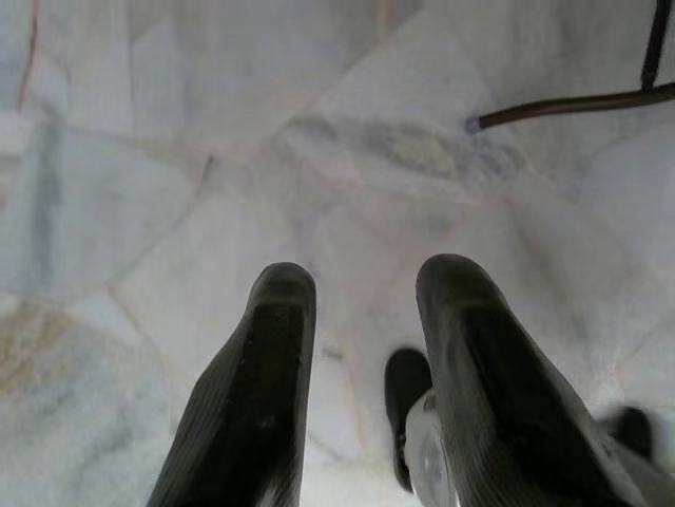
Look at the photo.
Nearer to camera: the point at (123, 77), or the point at (561, 388)?
=> The point at (561, 388).
What's the distance to the point at (323, 230) from the camera position? A rough figure will do.
=> Around 71 cm.
What's the z-distance of the point at (117, 238) from the camera? A rough figure will do.
=> Around 74 cm.
Any idea how far the point at (123, 77) is from the point at (110, 370)? A rough figure will do.
=> Around 54 cm.
Tell me the distance from the viewpoint to the point at (166, 219). A rough figure will do.
=> Around 74 cm.
